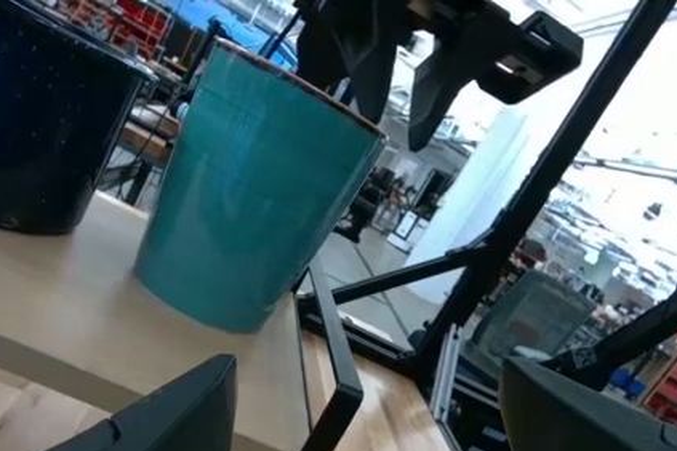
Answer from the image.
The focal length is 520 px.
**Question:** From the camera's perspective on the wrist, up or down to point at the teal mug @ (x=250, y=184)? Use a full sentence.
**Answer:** The gripper, to aim squarely at the teal mug @ (x=250, y=184), must move in the image up.

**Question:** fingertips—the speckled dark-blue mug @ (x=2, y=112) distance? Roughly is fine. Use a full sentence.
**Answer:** From the fingertips, the distance to the speckled dark-blue mug @ (x=2, y=112) comes to 20 cm.

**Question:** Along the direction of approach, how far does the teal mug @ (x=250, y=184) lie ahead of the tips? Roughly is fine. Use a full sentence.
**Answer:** Moving straight along its axis, the tool tip reaches the level of the teal mug @ (x=250, y=184) after 14 cm.

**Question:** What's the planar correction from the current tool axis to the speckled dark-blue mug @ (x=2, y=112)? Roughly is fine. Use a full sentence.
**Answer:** To center the speckled dark-blue mug @ (x=2, y=112) on the tool axis, the gripper moves 14 cm to the left and 5 cm up.

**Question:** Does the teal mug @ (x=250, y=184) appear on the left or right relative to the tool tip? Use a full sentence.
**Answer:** Aligning the TCP with the teal mug @ (x=250, y=184) requires a shift to the left.

